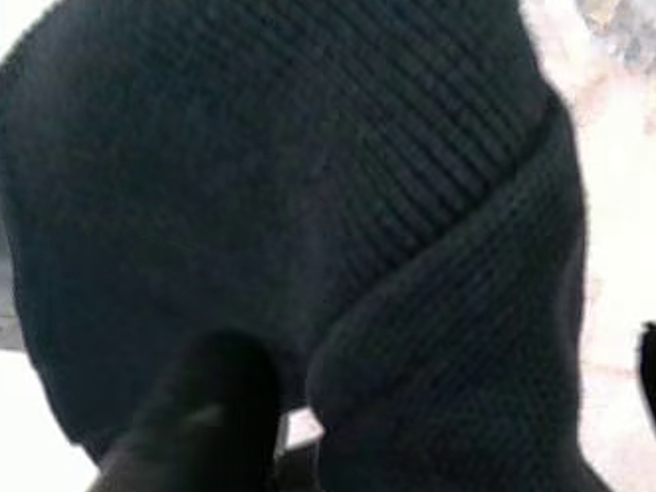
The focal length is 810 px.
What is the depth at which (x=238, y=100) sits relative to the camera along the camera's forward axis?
0.081 m

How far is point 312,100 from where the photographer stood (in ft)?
0.251

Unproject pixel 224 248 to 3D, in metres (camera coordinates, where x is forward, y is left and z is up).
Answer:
(0.096, 0.012, -0.001)

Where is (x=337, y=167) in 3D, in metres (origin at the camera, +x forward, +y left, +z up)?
(0.073, -0.001, 0.007)

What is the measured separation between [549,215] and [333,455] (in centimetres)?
3.2

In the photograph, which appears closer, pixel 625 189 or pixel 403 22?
pixel 403 22

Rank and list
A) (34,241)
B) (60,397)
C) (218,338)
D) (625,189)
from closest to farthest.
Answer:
(218,338), (34,241), (60,397), (625,189)

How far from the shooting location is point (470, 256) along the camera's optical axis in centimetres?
7.0

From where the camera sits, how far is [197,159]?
0.295 feet

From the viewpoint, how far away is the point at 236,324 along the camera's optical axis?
103 mm

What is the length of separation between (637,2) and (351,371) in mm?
1130

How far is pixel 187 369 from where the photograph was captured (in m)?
0.084

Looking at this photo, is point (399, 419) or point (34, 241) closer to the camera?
point (399, 419)

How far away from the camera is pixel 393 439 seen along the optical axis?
0.075 m

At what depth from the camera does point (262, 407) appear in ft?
0.276

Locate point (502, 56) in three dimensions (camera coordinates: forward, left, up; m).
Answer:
(0.072, -0.016, 0.017)

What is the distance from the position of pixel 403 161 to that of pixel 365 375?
20 mm

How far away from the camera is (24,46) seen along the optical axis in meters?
0.106

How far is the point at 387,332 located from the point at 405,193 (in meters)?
0.013

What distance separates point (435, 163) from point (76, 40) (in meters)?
0.046

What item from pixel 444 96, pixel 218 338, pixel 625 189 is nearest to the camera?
pixel 444 96

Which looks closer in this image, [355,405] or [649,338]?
[355,405]
